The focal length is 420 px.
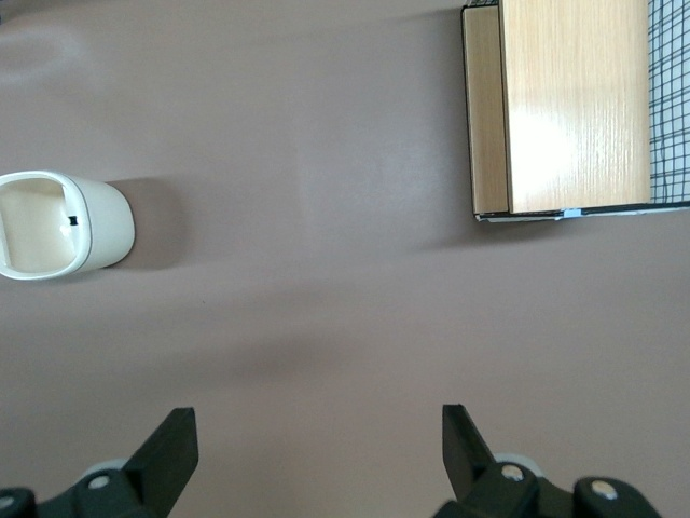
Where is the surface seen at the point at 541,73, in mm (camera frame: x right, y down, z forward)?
(207, -201, 445)

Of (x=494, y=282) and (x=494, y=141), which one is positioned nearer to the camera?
(x=494, y=141)

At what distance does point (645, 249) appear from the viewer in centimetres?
62.0

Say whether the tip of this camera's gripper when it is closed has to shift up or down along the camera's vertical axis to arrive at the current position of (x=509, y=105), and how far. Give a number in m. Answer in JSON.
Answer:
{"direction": "up", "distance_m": 0.221}

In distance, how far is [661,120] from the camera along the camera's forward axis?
435mm

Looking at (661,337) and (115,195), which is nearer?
(115,195)

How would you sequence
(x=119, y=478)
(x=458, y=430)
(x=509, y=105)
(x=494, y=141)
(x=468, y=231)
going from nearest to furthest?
(x=119, y=478) < (x=458, y=430) < (x=509, y=105) < (x=494, y=141) < (x=468, y=231)

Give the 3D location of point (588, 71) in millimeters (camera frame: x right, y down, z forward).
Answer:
(257, -203, 445)

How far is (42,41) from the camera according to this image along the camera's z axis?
602 mm

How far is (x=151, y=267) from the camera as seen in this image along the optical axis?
2.071ft

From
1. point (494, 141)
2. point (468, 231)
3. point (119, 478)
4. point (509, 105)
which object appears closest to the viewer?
point (119, 478)

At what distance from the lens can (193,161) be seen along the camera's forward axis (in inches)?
24.23

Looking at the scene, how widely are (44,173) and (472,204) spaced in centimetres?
55.9

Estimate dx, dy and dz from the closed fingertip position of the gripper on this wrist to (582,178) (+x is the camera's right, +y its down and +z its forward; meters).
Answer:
(0.266, -0.143, 0.300)

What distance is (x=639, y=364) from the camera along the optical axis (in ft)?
2.090

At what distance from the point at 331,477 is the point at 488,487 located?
0.645m

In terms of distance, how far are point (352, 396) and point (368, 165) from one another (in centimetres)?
35.4

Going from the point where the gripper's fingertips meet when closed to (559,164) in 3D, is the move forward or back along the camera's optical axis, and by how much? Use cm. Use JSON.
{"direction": "forward", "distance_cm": 29.9}

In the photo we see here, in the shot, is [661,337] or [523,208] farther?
[661,337]

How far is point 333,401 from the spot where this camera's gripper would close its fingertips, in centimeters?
52.1

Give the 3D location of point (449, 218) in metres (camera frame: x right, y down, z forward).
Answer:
(0.148, -0.062, 0.619)

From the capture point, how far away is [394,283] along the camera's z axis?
2.065 ft

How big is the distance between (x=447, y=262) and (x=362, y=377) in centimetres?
21.9

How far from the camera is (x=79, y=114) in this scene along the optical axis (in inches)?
24.04

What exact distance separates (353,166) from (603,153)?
12.53 inches

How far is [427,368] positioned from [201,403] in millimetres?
359

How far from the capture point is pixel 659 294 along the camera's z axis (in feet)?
2.056
